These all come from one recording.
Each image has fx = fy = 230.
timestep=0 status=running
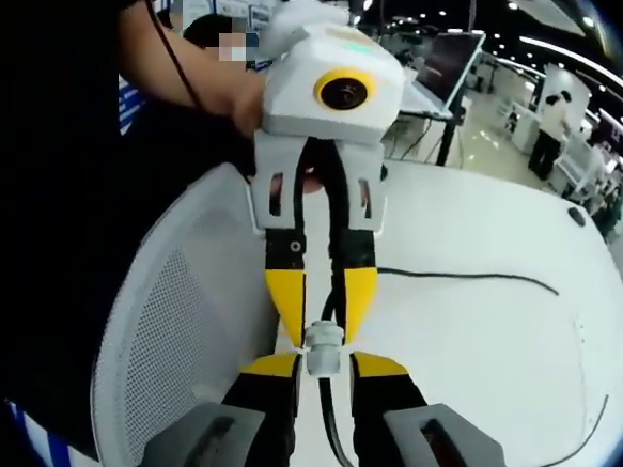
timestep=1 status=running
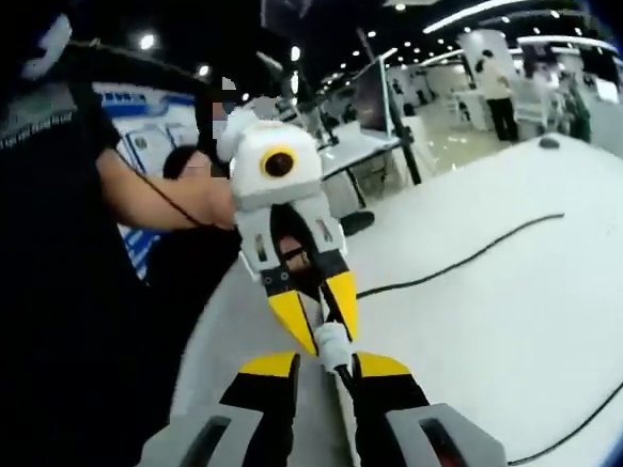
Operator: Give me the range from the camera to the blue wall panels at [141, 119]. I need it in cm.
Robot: The depth is 134.4cm.
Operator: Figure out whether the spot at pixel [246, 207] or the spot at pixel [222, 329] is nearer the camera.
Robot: Looks like the spot at pixel [246, 207].
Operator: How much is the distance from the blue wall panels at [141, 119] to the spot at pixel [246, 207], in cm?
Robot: That's roughly 208.0cm.
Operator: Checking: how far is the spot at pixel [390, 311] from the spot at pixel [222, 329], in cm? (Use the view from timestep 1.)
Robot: ~23.8cm
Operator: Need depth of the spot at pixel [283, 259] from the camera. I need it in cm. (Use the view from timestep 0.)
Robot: Close to 12.1cm.
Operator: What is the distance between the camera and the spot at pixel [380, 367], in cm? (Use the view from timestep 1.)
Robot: Roughly 8.0cm from the viewpoint.
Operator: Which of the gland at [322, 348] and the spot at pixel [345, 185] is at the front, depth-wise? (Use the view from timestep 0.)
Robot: The gland at [322, 348] is closer to the camera.
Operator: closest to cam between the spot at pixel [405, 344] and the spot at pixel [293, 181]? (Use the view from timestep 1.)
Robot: The spot at pixel [293, 181] is closer to the camera.
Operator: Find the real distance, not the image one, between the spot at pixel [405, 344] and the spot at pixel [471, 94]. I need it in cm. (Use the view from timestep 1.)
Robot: Around 416.9cm, point to point.
